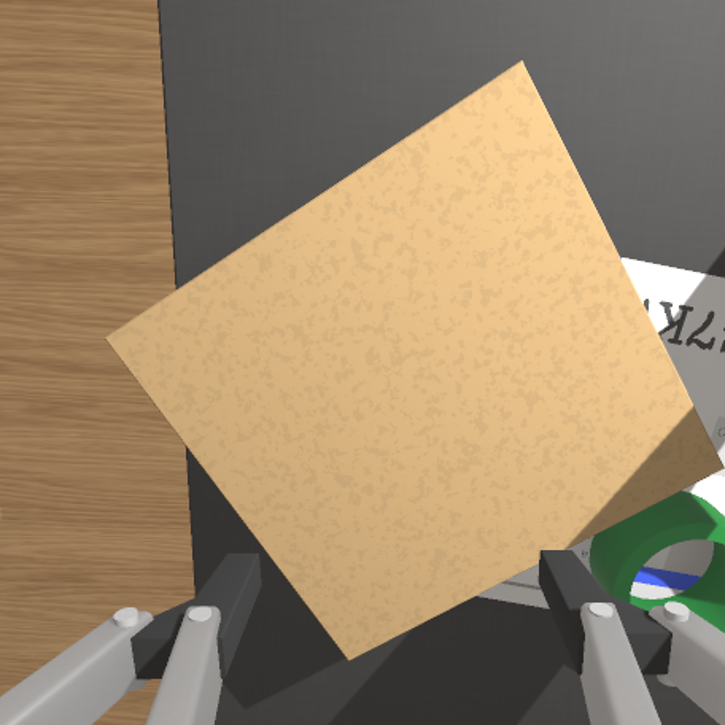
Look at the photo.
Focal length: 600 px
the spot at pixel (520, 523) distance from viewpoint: 29.8 centimeters
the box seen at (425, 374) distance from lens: 28.3 centimeters
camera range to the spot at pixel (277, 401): 29.1 centimeters
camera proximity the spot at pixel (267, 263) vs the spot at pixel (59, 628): the spot at pixel (267, 263)
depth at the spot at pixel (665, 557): 40.4 centimeters
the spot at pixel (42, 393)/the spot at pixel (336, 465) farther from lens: the spot at pixel (42, 393)
